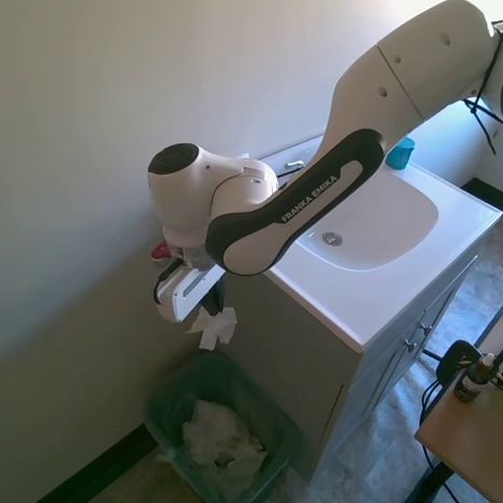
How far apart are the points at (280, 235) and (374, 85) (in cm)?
20.4
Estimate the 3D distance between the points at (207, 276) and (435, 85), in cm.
44.6
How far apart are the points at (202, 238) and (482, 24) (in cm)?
43.7
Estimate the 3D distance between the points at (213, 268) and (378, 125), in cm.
37.1
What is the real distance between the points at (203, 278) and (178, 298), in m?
0.06
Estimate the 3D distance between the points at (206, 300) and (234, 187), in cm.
27.4
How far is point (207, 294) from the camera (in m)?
0.73
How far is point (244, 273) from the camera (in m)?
0.54
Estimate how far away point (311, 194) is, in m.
0.49
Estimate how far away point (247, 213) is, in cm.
51.7
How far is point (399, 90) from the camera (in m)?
0.47
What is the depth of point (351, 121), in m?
0.47
